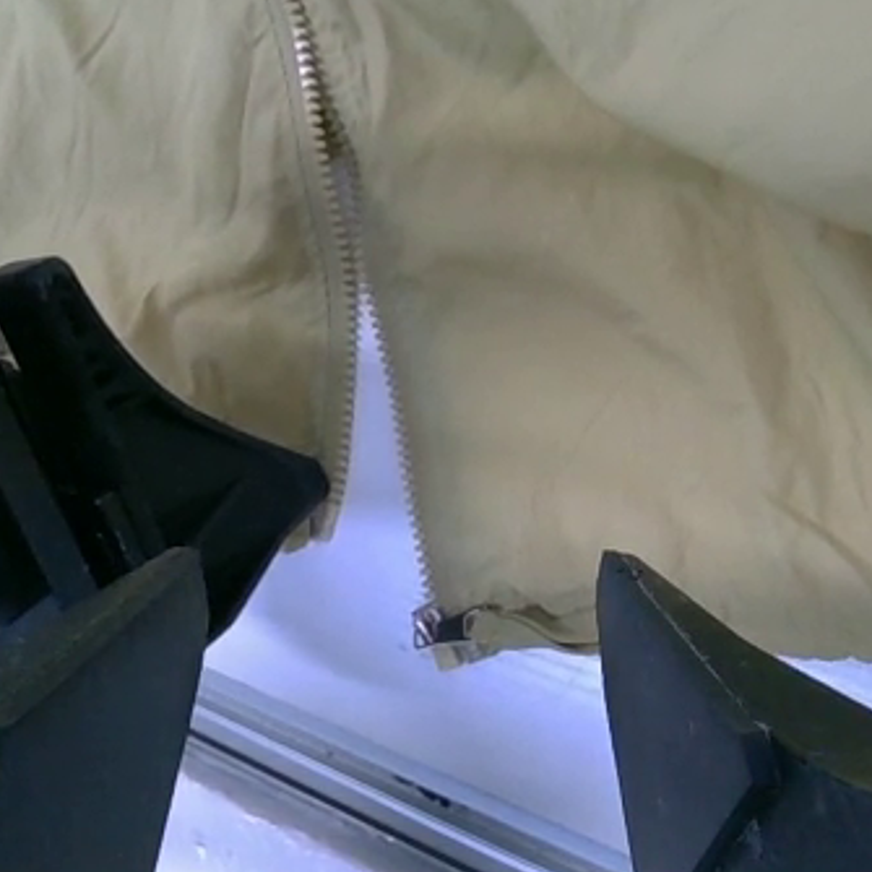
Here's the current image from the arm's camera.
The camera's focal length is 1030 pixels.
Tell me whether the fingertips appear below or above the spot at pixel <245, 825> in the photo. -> Above
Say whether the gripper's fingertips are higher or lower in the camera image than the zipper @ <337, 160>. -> Lower
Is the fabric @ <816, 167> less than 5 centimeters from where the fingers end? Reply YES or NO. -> NO
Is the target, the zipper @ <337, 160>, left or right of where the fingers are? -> Left
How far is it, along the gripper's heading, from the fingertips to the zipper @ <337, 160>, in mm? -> 172 millimeters
